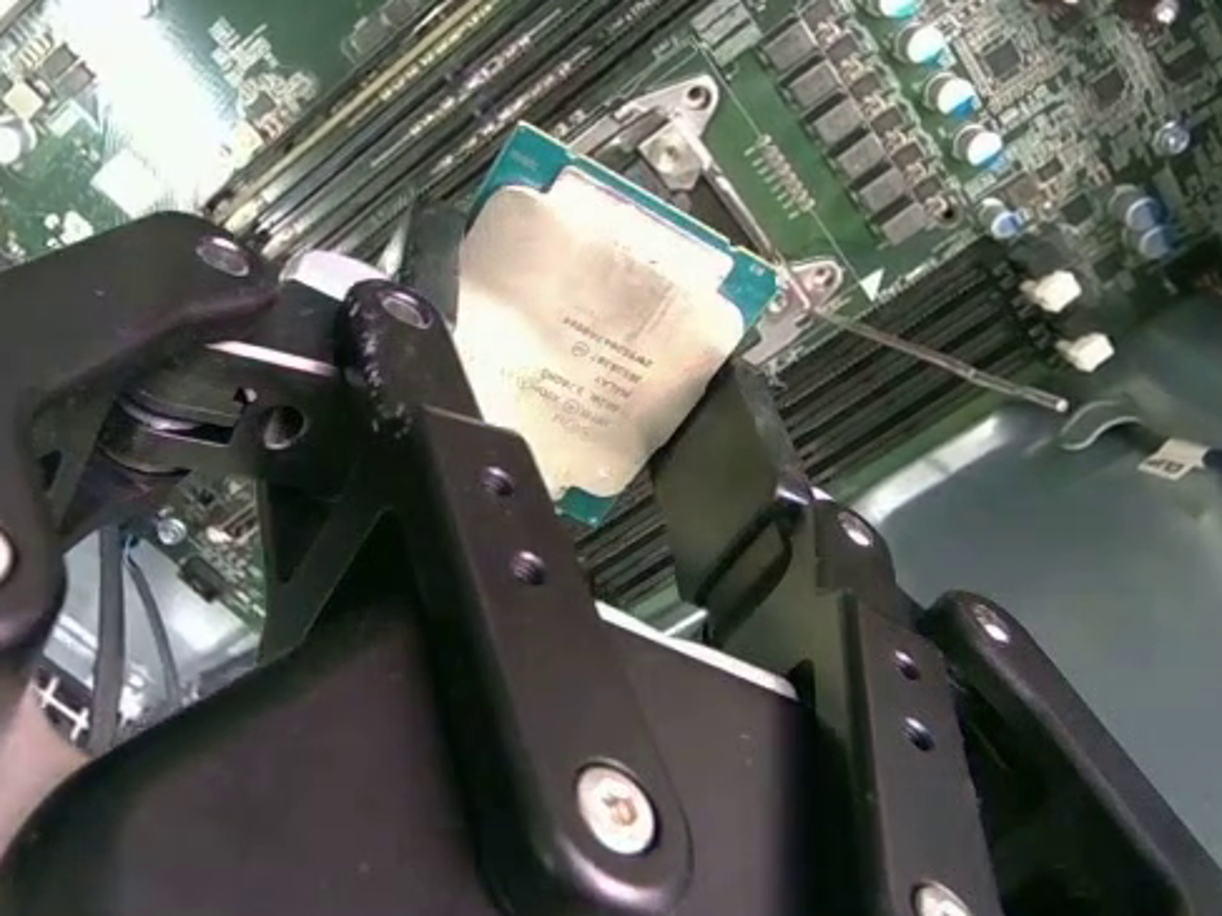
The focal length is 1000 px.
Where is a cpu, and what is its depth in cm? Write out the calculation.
Position in the image: (603, 322)
Edge pixels: (472, 216), (690, 405)
Size in the image = sqrt((690 - 472)**2 + (405 - 216)**2) = 289 px
Physical size ~ 4.3 cm
Depth = focal length * physical size / size in the image = 1000 * 4.3 / 289 = 14.9 cm
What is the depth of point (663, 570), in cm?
28.7
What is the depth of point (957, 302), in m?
0.249
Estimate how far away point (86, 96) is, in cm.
22.4
